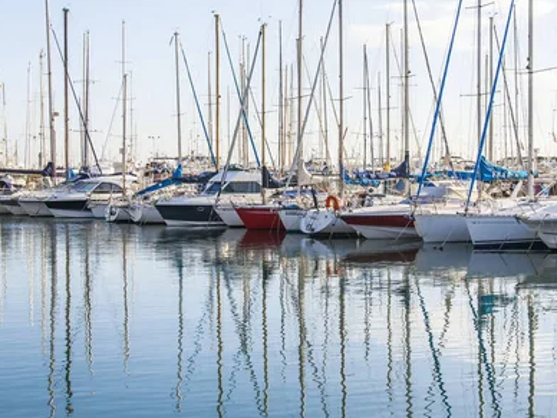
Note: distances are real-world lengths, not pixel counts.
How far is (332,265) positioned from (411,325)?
36.5 feet

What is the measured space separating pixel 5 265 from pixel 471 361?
63.7 ft

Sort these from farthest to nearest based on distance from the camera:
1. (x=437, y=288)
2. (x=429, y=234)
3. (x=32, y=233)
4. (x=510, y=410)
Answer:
(x=32, y=233), (x=429, y=234), (x=437, y=288), (x=510, y=410)

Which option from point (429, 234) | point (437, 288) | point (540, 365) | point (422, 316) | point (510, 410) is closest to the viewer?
point (510, 410)

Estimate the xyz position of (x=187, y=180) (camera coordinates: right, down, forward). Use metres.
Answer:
(-4.78, -1.51, 54.09)

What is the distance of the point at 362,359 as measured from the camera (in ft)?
53.4

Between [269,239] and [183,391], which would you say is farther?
[269,239]

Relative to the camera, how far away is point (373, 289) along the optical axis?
81.7ft

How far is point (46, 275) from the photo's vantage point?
28.8 metres

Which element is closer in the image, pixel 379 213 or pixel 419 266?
pixel 419 266

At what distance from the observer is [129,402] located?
13.5 metres

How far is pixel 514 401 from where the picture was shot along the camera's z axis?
13.7 metres

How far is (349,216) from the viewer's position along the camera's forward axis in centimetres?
3765

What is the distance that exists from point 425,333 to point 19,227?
115ft

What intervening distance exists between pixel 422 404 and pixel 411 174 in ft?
103

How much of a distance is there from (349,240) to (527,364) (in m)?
23.4

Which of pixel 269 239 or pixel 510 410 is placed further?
pixel 269 239

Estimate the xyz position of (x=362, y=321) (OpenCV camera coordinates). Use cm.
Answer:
(163, 217, 2006)

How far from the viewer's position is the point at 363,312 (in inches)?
834

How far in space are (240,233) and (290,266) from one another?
1406cm

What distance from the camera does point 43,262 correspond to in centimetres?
3258

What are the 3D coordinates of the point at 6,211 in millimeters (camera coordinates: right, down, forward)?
(-16578, 175, 62827)

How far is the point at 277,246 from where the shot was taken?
37573 mm
